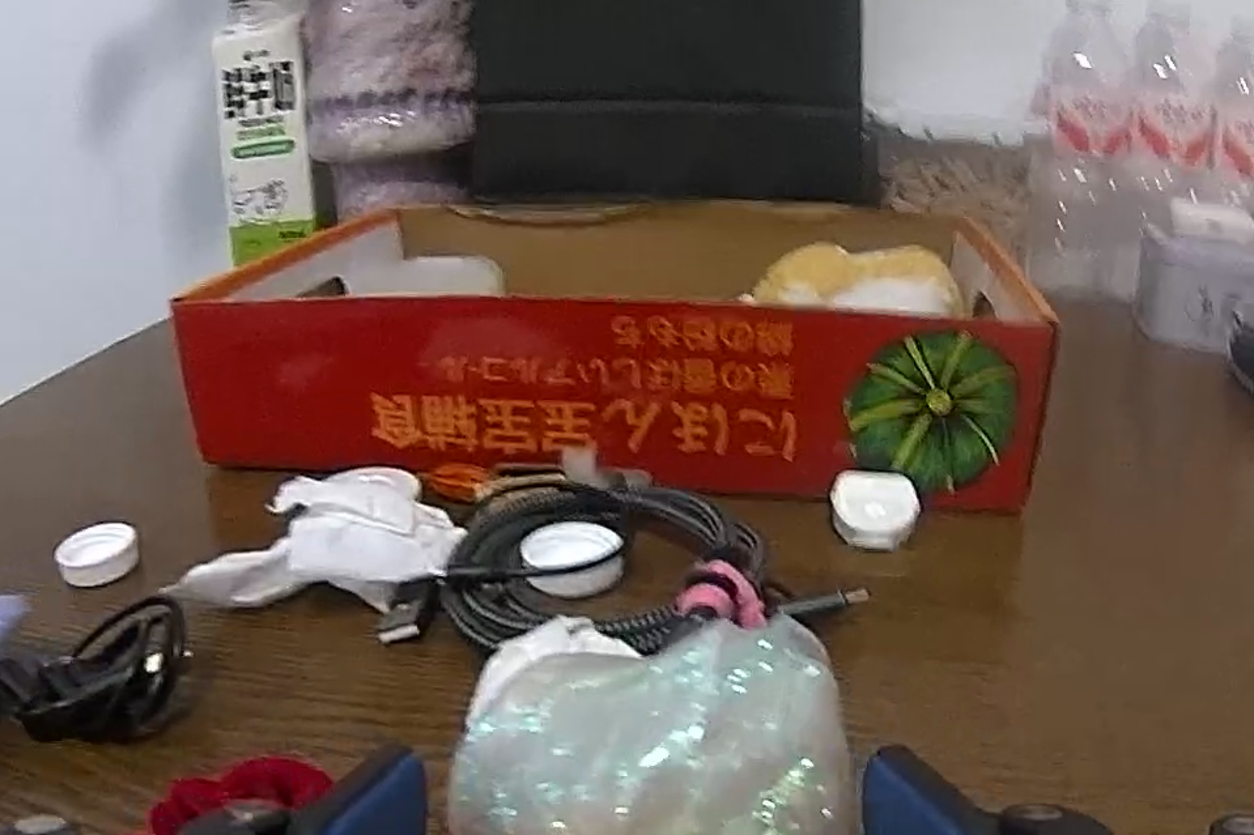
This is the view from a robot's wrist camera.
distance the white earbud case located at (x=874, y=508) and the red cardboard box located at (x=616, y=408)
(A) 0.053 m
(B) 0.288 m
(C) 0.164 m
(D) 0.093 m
D
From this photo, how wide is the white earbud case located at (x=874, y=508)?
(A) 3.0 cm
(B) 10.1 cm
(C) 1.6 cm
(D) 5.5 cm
A
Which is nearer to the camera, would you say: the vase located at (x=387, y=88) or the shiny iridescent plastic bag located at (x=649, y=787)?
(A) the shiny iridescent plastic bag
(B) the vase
A
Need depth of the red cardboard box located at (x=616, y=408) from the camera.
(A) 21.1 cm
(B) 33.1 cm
B
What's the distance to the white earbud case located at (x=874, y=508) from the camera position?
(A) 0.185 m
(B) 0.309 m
B
